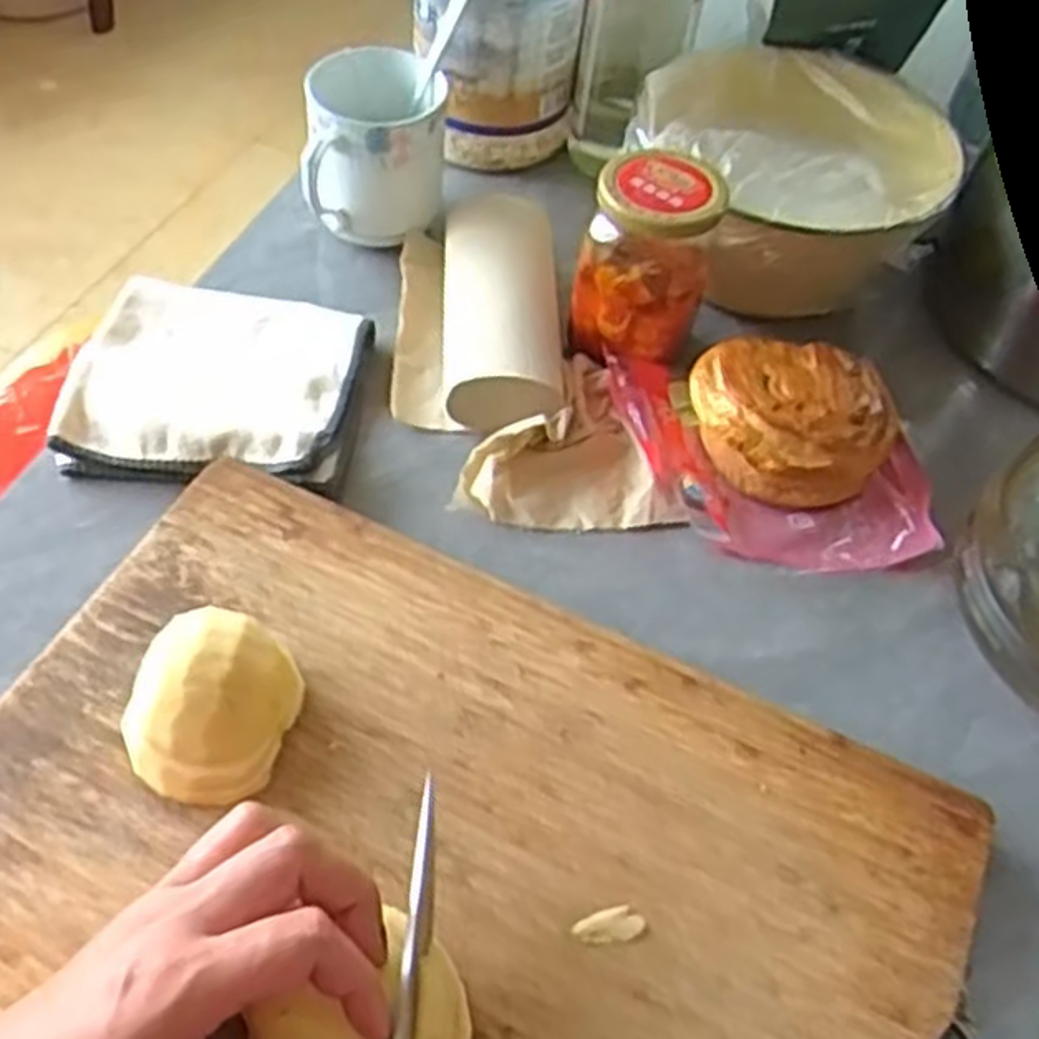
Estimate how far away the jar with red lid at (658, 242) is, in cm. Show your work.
Endpoints: (673, 150), (618, 359)
Actual span ≈ 11.3 cm
Apparent span = √((673 - 618)² + (359 - 150)²) = 216 px
Focal length ≈ 1090 px
Distance from the camera = focal length · actual span / apparent span = 1090 · 11.3 / 216 = 57.0 cm
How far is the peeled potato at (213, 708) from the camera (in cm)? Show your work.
Endpoints: (252, 617), (168, 800)
Actual span ≈ 7.8 cm
Apparent span = √((252 - 168)² + (800 - 617)²) = 201 px
Distance from the camera = focal length · actual span / apparent span = 1090 · 7.8 / 201 = 42.3 cm
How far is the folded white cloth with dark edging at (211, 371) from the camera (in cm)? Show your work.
Endpoints: (64, 381), (359, 381)
Actual span ≈ 15.4 cm
Apparent span = 359 - 64 = 295 px
Distance from the camera = focal length · actual span / apparent span = 1090 · 15.4 / 295 = 56.9 cm
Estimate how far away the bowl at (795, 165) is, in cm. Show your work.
Endpoints: (625, 142), (961, 142)
Actual span ≈ 19.4 cm
Apparent span = 961 - 625 = 336 px
Distance from the camera = focal length · actual span / apparent span = 1090 · 19.4 / 336 = 62.9 cm
